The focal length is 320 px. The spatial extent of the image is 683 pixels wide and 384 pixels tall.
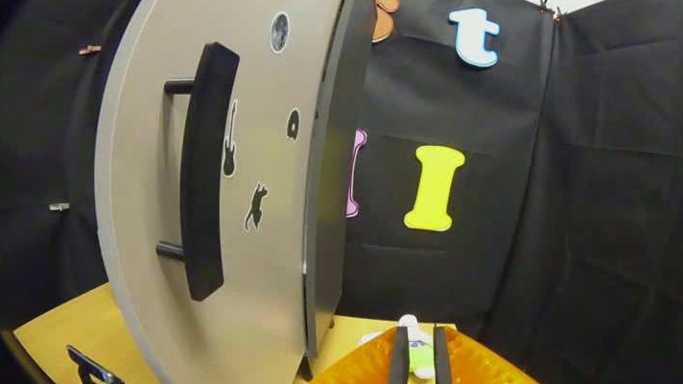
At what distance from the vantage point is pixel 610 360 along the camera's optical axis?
453 millimetres

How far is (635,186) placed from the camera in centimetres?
49.7

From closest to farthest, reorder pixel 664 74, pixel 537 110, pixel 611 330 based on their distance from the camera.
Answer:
pixel 664 74 → pixel 611 330 → pixel 537 110

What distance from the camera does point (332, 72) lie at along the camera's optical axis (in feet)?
1.380

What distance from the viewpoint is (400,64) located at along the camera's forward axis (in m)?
0.880

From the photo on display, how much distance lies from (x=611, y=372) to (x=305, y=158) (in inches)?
36.55

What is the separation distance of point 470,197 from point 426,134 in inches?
10.95

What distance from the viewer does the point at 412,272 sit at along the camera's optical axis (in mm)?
1006

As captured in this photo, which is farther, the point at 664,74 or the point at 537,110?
the point at 537,110

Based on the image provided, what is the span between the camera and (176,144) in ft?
0.481

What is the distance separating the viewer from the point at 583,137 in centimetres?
68.5

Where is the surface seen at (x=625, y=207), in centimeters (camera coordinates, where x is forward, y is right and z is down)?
(52.2, 69.4, 4.9)

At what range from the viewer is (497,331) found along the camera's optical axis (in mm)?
961

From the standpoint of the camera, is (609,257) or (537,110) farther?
(537,110)

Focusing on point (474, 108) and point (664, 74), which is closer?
point (664, 74)

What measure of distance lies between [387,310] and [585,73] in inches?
45.42

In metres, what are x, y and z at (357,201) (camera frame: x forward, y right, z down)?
(0.962, 0.049, 0.032)

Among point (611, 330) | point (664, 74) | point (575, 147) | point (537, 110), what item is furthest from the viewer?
point (537, 110)

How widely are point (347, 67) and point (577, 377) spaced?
3.510 feet

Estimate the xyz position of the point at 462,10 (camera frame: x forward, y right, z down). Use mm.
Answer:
(833, 374, -722)

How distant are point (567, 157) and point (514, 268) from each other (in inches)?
18.90

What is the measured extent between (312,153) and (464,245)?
2.505 ft

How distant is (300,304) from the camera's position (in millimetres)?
452
